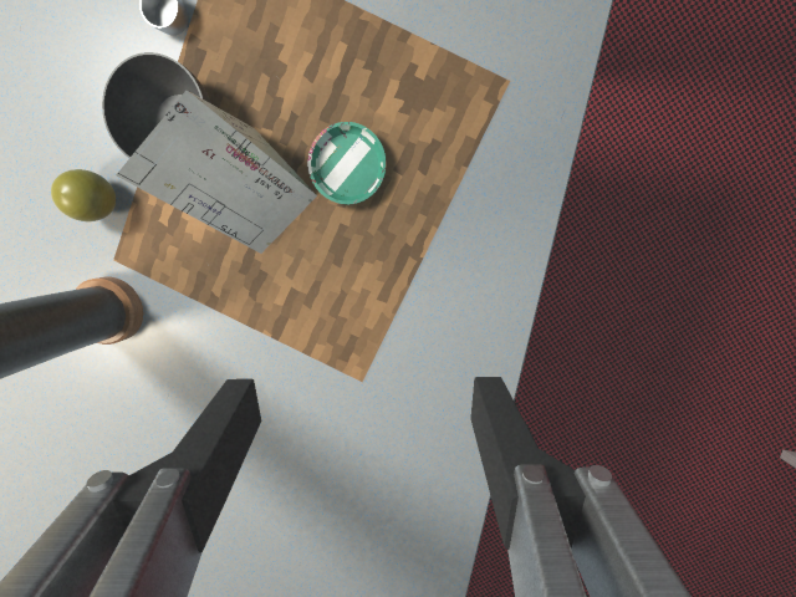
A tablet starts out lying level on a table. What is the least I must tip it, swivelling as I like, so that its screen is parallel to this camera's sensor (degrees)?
11
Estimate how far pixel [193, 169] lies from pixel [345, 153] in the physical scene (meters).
0.168
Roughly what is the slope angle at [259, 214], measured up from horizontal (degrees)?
51
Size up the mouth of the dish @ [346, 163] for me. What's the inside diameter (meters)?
0.085
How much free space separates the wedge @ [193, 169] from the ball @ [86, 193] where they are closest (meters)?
0.100
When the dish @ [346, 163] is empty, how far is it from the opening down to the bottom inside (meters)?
0.013
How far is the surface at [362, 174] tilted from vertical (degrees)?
90
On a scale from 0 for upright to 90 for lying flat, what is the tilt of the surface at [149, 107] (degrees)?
49
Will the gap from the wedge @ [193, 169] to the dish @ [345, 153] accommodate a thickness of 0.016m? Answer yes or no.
no
